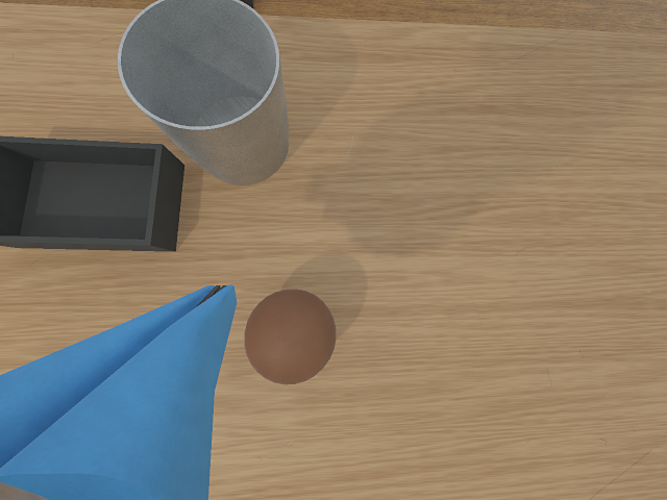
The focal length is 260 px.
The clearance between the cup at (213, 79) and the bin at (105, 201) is 1 centimetre.
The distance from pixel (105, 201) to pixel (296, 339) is 18 centimetres.
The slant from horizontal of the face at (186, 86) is 87 degrees.
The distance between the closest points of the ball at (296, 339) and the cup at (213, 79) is 8 centimetres.
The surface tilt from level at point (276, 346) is 10 degrees.
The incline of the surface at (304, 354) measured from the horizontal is 24 degrees.
